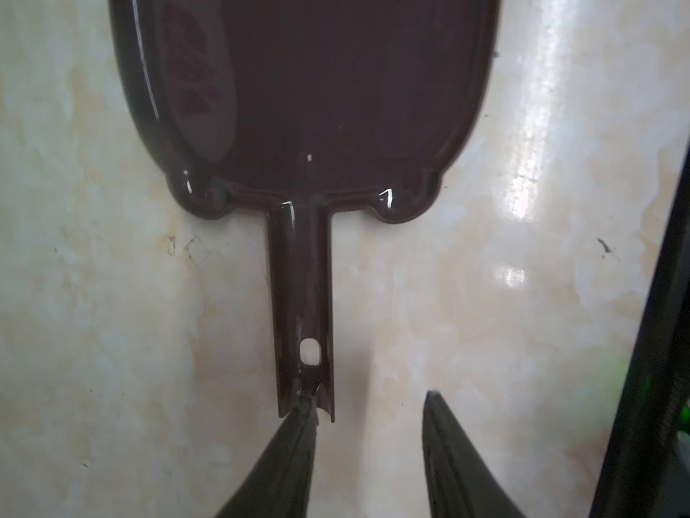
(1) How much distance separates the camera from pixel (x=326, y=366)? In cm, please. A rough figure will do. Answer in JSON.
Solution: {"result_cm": 16}
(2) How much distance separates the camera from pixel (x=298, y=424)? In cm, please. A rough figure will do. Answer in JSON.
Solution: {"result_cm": 8}
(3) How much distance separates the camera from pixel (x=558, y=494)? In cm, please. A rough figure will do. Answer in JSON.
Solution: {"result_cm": 15}
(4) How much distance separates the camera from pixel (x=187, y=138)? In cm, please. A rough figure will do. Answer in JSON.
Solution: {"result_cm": 14}
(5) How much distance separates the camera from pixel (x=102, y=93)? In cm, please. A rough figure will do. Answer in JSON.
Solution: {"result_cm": 16}
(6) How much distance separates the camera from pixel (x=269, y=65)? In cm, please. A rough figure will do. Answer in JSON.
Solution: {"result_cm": 13}
